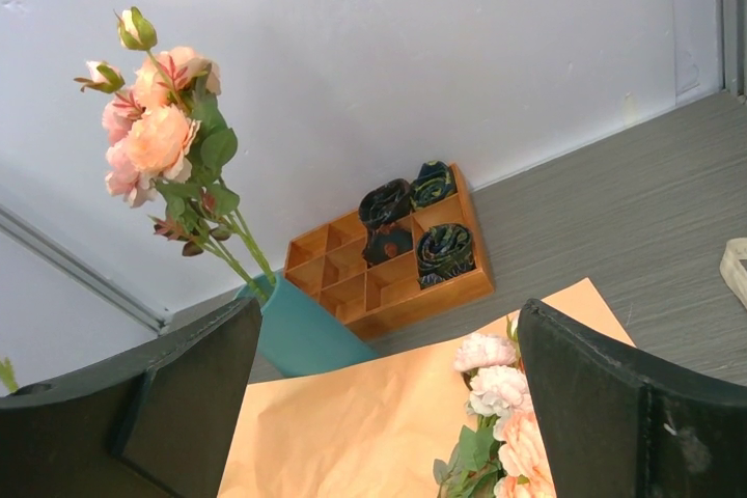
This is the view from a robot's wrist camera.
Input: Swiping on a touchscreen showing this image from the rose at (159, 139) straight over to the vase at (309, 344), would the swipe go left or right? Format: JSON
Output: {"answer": "right"}
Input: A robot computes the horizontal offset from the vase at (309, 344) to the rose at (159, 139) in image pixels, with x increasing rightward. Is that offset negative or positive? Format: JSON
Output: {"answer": "negative"}
